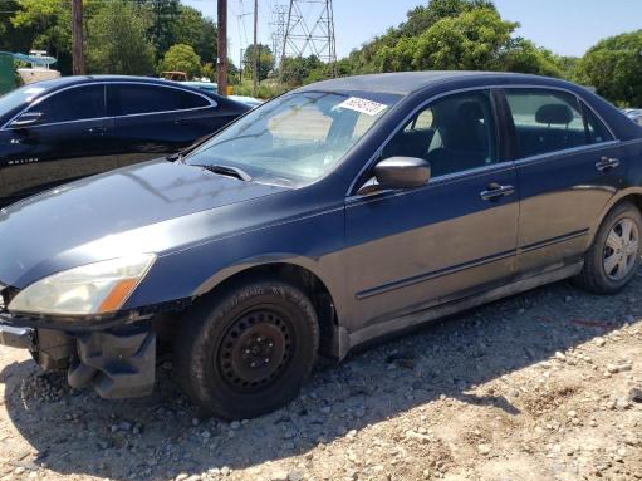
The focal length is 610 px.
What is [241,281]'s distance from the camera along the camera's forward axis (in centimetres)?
277

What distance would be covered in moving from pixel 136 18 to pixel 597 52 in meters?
45.8

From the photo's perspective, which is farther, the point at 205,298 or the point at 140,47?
the point at 140,47

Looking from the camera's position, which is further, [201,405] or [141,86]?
[141,86]

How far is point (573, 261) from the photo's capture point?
4246mm

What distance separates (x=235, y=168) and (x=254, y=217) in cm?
65

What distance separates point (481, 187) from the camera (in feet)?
11.7

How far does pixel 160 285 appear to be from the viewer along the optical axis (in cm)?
253

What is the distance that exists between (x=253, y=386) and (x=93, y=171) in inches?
180

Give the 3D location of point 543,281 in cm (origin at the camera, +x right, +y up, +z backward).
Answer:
(149, -28, -408)

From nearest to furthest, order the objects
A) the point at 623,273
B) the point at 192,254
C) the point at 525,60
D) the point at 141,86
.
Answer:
the point at 192,254 → the point at 623,273 → the point at 141,86 → the point at 525,60

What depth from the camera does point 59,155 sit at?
21.3 ft

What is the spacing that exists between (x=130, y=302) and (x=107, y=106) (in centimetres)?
497

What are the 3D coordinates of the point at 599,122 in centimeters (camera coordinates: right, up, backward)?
(199, 84, -434)

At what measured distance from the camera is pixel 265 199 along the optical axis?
9.60 ft

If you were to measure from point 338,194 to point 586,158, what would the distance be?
2.07 meters

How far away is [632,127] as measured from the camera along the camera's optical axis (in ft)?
14.9

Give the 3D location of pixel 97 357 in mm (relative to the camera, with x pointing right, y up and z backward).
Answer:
(-931, -486, -2548)

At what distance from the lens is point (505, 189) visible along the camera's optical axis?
12.0 feet

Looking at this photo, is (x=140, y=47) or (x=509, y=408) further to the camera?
(x=140, y=47)

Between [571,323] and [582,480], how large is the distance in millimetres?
1705

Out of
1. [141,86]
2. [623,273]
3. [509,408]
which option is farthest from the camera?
[141,86]

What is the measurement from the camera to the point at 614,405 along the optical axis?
314 cm
